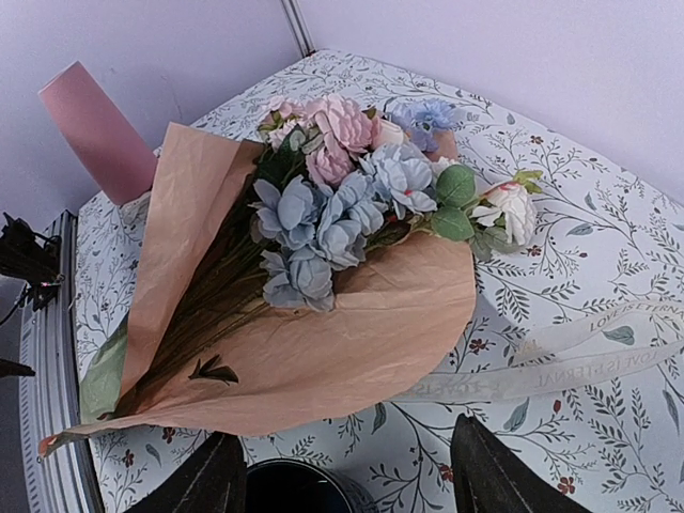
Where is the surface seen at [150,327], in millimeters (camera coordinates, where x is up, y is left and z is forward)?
(-61, 163, 274)

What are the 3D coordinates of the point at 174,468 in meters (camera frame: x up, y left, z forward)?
(-0.202, 0.160, 0.278)

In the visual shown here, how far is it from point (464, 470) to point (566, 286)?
0.267 metres

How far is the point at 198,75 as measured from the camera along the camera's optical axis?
741mm

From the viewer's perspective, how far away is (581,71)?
0.333 meters

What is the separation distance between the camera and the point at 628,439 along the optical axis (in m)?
0.193

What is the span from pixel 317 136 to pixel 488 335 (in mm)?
243

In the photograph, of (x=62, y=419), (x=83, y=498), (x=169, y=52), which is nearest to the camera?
(x=83, y=498)

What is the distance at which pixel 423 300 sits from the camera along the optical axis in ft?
1.047

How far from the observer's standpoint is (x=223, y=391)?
0.310m

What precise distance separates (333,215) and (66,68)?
1.714 ft

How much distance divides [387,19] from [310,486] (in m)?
0.685

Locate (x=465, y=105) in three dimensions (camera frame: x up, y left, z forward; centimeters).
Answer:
(22.3, -18.1, 49.2)

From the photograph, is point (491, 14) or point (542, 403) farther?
point (491, 14)

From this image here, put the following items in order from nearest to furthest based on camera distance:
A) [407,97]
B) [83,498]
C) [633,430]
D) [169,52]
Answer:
1. [633,430]
2. [83,498]
3. [407,97]
4. [169,52]

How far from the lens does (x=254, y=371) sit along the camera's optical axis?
315mm

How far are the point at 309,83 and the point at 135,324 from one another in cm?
58.8

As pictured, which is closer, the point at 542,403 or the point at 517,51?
the point at 542,403

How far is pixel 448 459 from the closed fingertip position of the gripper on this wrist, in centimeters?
18.8

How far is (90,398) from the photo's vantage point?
313 mm

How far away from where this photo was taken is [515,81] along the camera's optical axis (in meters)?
0.434

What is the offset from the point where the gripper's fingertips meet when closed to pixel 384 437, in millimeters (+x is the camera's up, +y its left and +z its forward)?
(-90, -30, 165)

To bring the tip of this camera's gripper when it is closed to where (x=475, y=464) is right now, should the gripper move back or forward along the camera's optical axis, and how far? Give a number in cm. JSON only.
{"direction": "back", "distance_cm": 1.9}

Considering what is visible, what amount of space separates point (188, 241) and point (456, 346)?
0.231 meters

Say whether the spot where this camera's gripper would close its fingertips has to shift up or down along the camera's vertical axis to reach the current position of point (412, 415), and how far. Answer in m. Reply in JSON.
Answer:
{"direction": "down", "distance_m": 0.073}

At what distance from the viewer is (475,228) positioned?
31.8cm
